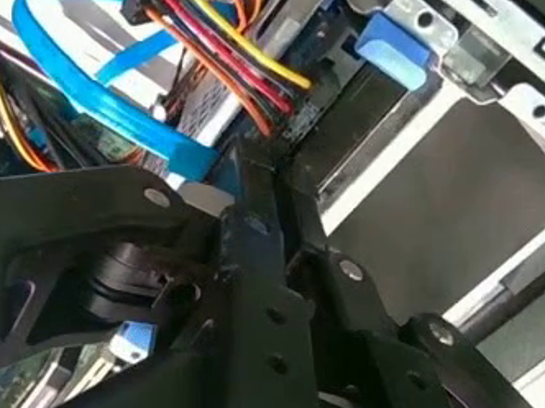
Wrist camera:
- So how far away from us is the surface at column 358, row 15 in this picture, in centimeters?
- Approximately 15.3 centimeters.
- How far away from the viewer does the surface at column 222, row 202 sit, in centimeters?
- That's 13.3 centimeters.
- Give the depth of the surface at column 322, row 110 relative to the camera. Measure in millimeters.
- Maybe 160 millimeters.
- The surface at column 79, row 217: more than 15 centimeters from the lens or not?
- No
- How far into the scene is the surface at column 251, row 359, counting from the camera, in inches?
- It's roughly 3.2 inches from the lens.
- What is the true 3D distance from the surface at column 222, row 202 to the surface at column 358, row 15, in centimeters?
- approx 5.6 centimeters
